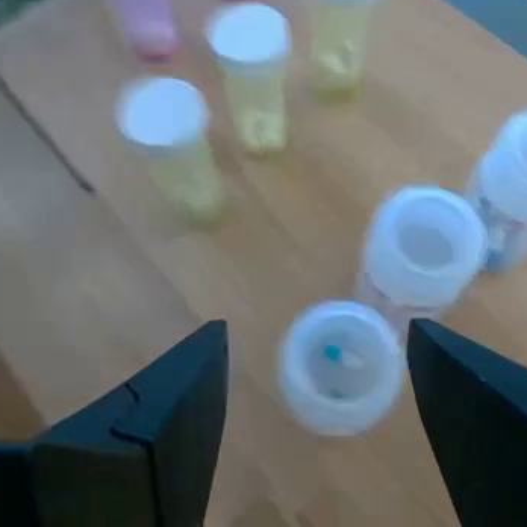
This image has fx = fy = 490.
Input: Which way should a virtual pan shift the view, left or right, so that the pink bottle seen at <153, 9> drifts toward the edge?
Output: right
Input: From the viewpoint of someone facing the lens, which side is the white cap seen at <341, 358> on when compared to the pink bottle seen at <153, 9>, left or right?
Output: left
